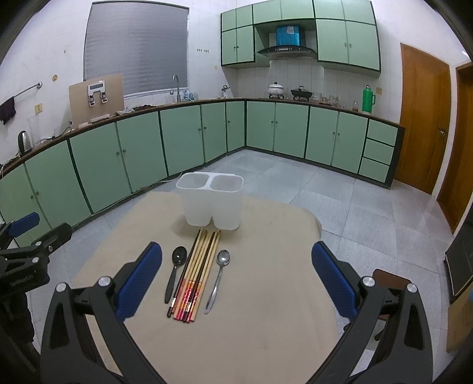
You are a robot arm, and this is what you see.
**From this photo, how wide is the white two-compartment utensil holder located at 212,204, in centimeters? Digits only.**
14.3

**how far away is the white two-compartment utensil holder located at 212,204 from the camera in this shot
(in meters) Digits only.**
0.416

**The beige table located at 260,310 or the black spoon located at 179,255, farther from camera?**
black spoon

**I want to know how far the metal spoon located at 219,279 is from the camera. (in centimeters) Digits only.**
32.5

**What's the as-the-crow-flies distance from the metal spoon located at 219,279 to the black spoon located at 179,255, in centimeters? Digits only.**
10.4

